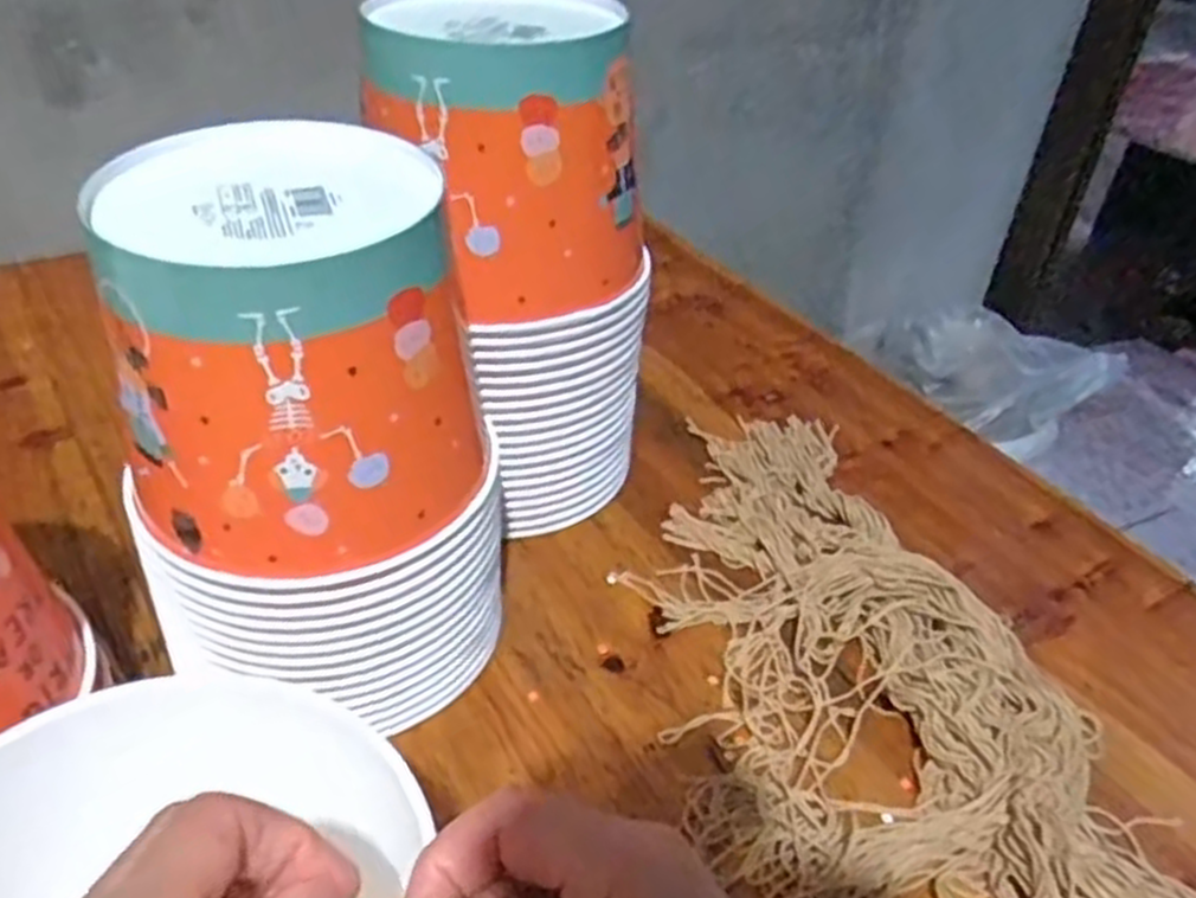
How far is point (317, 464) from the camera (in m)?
0.355
